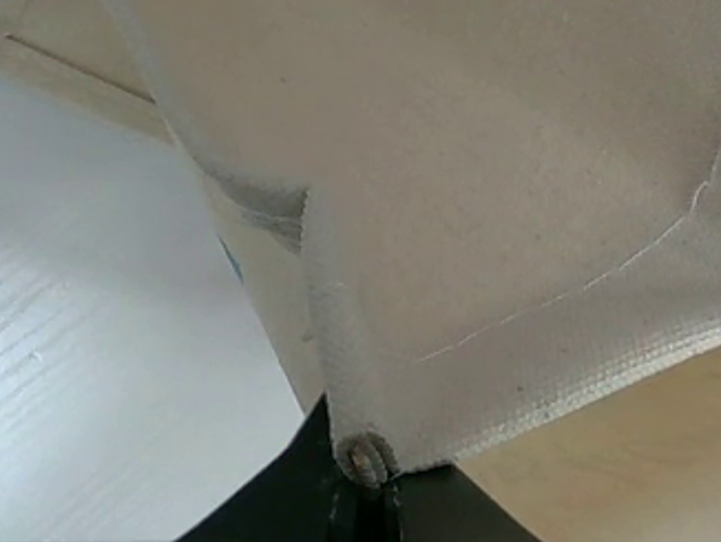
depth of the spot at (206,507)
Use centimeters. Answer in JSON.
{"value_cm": 35.5}
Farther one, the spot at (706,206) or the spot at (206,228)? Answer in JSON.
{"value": "spot at (206,228)"}
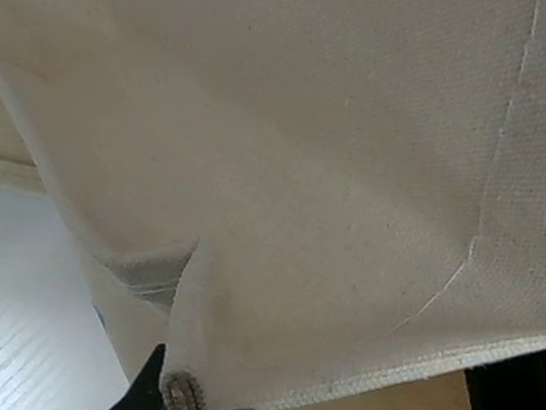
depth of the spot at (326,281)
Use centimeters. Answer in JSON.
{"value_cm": 13.6}
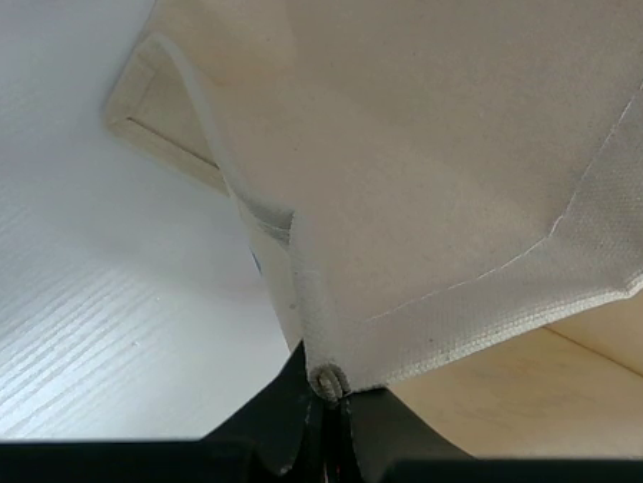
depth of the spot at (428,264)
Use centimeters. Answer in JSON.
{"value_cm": 14.0}
